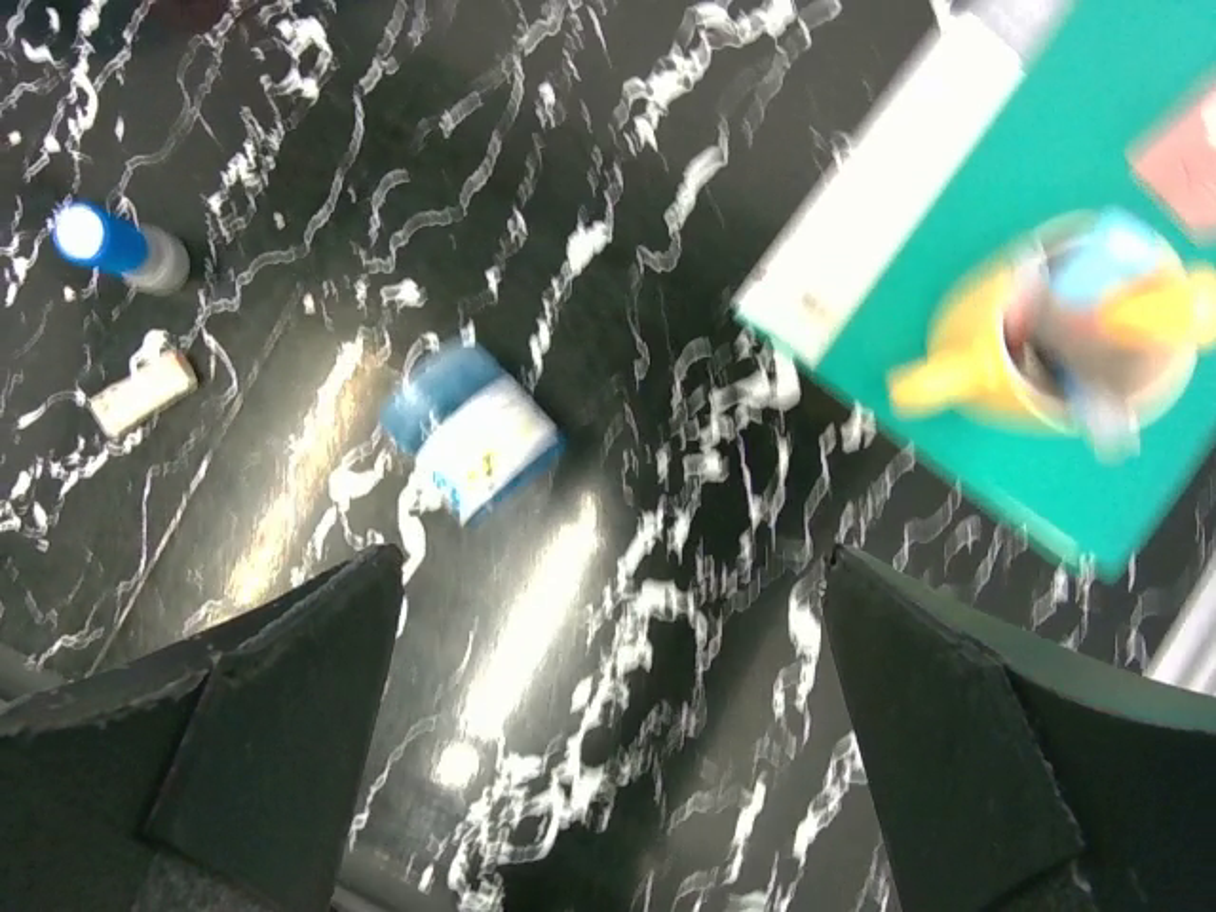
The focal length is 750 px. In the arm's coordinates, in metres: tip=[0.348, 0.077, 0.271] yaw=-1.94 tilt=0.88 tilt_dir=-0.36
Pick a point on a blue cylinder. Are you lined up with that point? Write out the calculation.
Blue cylinder: at (475, 432)
Going straight down, the gripper lands at: (617, 502)
Gap right in the picture ≈ -0.064 m
Gap up in the picture ≈ 0.036 m
Picture right, in the arm's axes = (cos(yaw), sin(yaw)) = (cos(-1.94), sin(-1.94)) = (-0.361, -0.933)
Picture up, in the arm's axes = (-sin(yaw), cos(yaw)) = (0.933, -0.361)
Move = gap right · picture right + gap up · picture up = -0.064 · (-0.361, -0.933) + 0.036 · (0.933, -0.361) = (0.057, 0.047) m
New position = tip + move = (0.348, 0.077) + (0.057, 0.047) = (0.405, 0.124) m
Distance to move = √(0.057² + 0.047²) = 0.074 m
Lined up (within 0.02 m)? 0.074 ≥ 0.02, so no
